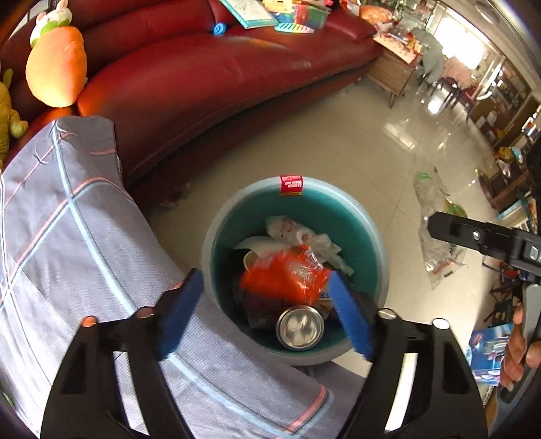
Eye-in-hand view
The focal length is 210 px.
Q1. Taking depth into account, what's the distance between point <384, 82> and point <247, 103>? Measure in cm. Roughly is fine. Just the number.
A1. 142

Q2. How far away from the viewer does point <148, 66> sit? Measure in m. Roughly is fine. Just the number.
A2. 0.39

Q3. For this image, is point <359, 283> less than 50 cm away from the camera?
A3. Yes

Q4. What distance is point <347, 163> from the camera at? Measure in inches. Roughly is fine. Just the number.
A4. 36

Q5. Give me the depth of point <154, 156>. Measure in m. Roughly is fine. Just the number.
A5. 0.38

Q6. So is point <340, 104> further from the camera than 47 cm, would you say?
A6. Yes

